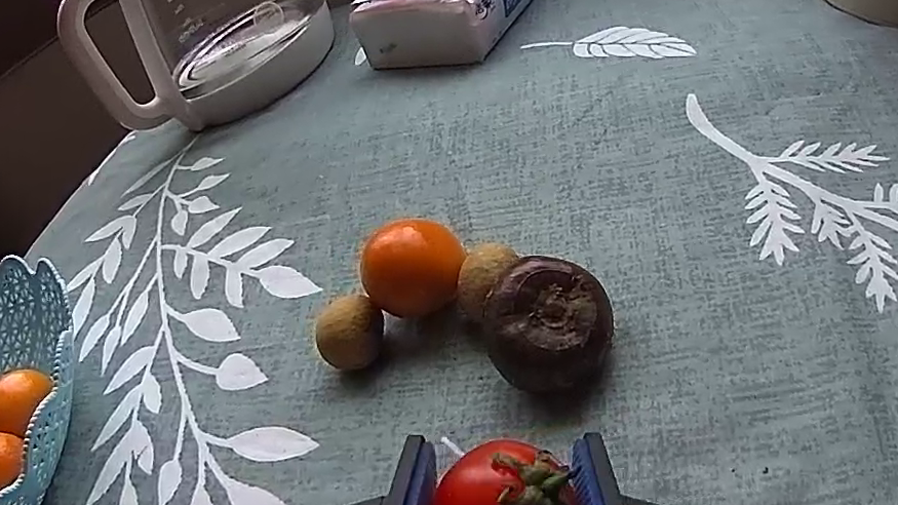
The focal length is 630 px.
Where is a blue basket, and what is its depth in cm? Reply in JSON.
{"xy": [9, 316], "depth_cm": 29.3}
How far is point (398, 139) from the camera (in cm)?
32.5
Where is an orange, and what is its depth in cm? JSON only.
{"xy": [408, 261], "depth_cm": 22.3}
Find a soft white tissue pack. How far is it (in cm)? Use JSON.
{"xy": [443, 6], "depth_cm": 35.2}
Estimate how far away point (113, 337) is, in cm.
29.4
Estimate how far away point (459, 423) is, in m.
0.205
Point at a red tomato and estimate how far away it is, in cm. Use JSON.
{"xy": [506, 497], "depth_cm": 11.0}
